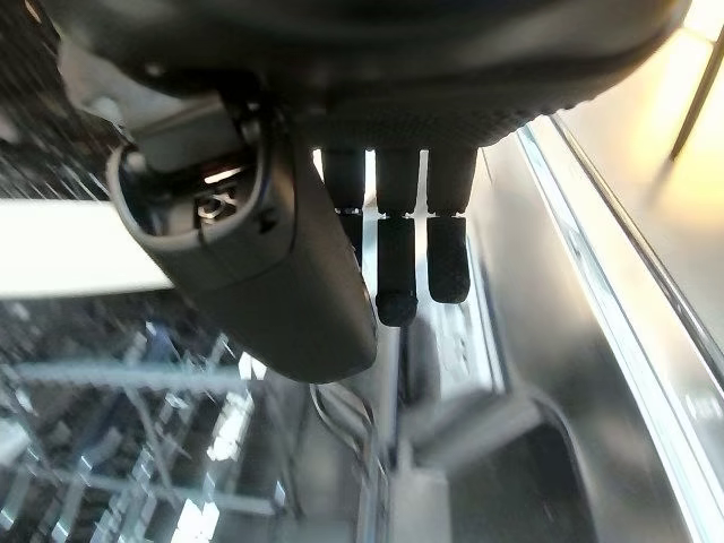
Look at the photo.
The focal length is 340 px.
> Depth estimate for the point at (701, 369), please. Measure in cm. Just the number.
15.0
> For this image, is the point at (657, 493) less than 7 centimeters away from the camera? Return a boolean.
false
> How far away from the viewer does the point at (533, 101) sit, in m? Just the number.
0.056
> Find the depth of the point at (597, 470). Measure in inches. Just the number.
5.5
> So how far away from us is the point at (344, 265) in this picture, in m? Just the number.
0.075
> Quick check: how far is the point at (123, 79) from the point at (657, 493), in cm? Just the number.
18.9
